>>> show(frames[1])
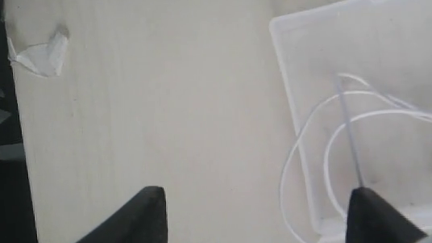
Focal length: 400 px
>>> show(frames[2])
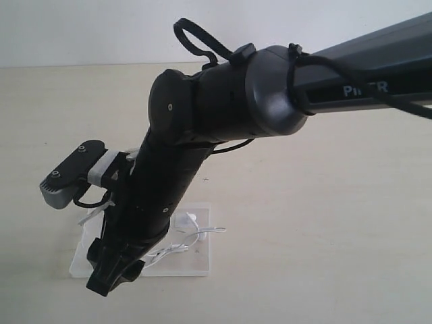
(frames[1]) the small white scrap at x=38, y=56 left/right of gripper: left
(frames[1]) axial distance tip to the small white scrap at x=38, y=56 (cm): 12.0
